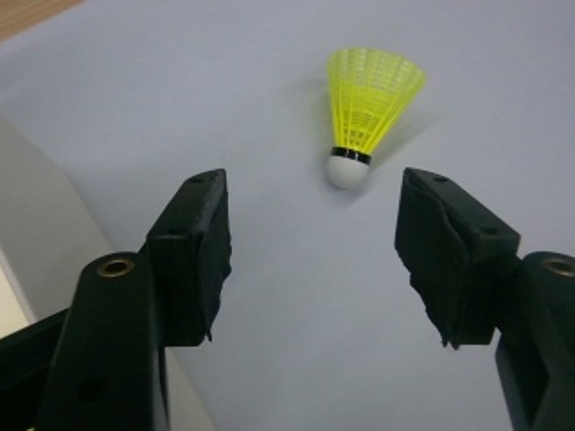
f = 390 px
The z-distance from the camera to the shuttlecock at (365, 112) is 23.9 centimetres.
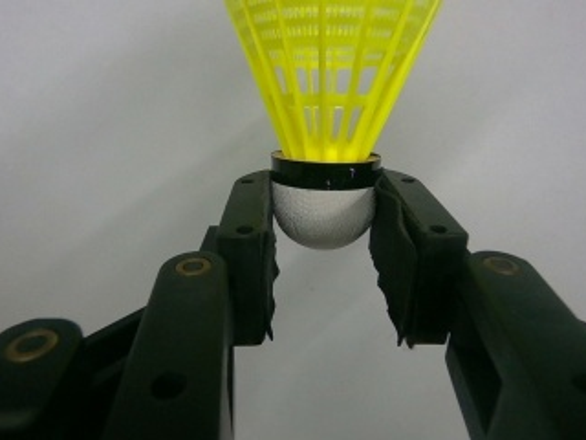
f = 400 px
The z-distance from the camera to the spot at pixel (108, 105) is 16.4 centimetres.
